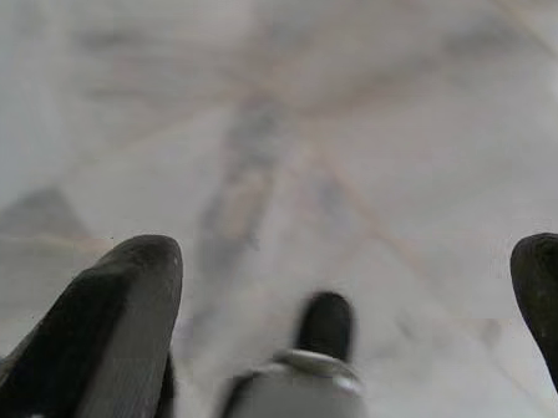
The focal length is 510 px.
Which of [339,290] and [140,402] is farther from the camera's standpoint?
[339,290]

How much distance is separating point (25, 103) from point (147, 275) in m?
0.90

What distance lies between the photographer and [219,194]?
704 millimetres

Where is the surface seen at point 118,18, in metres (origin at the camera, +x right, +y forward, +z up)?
(-0.274, 0.854, 0.327)

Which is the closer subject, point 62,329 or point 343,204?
point 62,329

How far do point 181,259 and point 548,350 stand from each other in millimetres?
72

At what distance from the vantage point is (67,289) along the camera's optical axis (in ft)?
0.24

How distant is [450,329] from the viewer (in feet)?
2.07

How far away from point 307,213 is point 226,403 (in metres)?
0.40

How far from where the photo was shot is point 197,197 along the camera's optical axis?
71.5cm

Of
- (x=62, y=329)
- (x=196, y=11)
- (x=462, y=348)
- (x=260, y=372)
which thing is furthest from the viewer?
(x=196, y=11)

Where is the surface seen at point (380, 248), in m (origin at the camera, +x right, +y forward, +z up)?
(0.131, 0.658, -0.050)

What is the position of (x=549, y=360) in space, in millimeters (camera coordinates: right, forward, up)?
(49, 91, -27)

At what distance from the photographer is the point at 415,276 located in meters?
0.65

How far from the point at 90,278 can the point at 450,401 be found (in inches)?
24.99

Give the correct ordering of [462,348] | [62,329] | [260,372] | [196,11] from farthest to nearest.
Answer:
[196,11] → [462,348] → [260,372] → [62,329]

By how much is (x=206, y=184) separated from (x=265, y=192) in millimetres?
91

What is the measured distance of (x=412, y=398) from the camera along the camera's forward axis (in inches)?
24.56

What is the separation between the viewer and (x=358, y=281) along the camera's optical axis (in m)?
0.66

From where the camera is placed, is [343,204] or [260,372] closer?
[260,372]

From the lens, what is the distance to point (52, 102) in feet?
2.79

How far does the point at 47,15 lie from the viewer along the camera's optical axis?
85.8 centimetres
